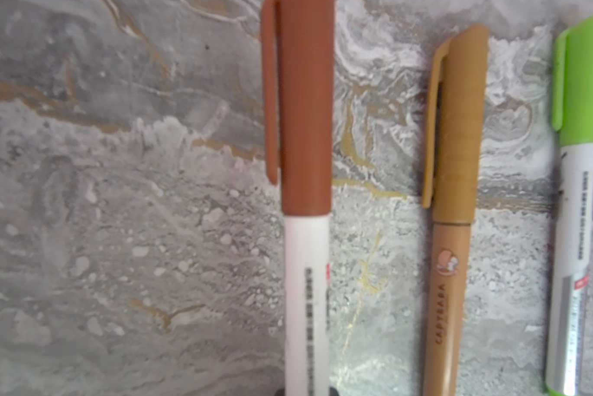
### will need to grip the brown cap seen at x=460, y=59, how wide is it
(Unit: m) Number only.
0.018

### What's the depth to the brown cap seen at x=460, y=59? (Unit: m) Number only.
0.091

